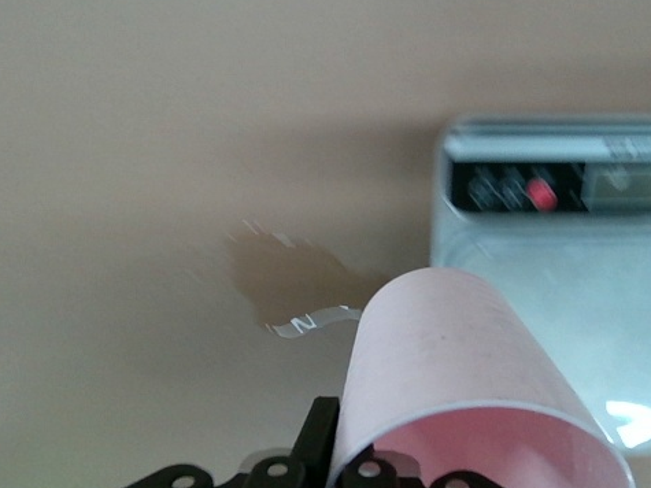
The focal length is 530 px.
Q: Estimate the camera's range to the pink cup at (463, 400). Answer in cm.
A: The pink cup at (463, 400) sits about 12.6 centimeters away.
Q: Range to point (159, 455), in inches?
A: Its depth is about 15.1 inches.
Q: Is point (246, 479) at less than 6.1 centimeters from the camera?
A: Nope.
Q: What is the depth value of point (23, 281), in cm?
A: It's roughly 32.6 centimeters from the lens.
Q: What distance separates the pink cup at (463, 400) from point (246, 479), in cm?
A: Close to 5.4 centimeters.
